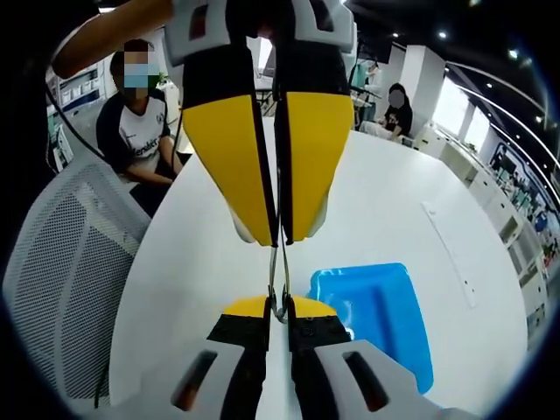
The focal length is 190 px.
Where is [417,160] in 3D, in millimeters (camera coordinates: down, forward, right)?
(-226, 611, 578)

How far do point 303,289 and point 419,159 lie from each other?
2.611 ft

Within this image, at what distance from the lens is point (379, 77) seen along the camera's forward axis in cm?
173.0

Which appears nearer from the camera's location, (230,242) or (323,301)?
(323,301)

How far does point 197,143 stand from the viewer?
46 millimetres

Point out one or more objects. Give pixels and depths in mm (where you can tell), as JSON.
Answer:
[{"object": "thin metal tweezers", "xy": [285, 262]}, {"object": "blue container", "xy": [385, 318], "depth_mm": 179}]

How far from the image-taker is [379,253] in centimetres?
25.9

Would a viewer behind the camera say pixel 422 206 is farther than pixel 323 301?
Yes

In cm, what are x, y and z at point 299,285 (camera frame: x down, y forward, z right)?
(8.7, 21.1, 2.1)

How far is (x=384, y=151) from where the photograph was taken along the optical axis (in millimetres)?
581

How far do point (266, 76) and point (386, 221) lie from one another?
2.922 ft

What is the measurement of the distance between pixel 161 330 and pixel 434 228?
0.523 metres

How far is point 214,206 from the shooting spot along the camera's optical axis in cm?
28.5

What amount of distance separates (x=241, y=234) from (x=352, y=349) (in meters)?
0.059

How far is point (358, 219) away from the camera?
0.306 m

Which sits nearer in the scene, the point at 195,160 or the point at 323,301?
the point at 323,301

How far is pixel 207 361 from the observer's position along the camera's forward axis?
0.150 feet

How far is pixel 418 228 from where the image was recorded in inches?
12.21
